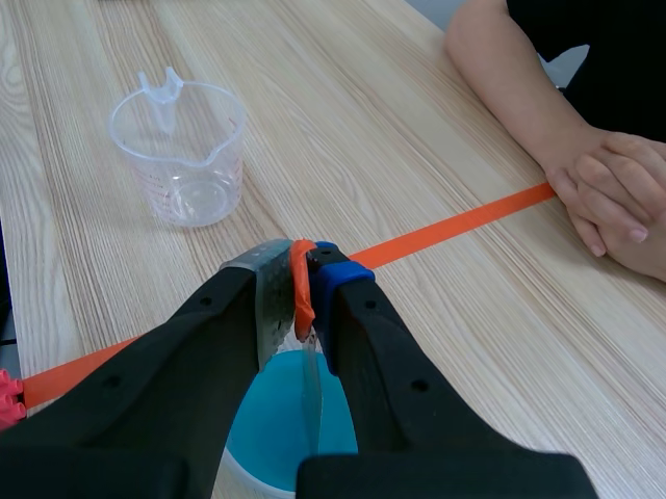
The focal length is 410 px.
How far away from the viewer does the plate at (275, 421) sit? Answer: about 241 millimeters
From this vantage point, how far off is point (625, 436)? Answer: about 284 millimeters
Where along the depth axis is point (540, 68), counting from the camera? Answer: about 472 millimeters
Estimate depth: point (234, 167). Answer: about 302 millimeters
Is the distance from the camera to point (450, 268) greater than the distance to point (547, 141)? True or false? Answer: false
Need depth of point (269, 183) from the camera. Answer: about 383 millimeters
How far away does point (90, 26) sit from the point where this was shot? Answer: about 501 millimeters
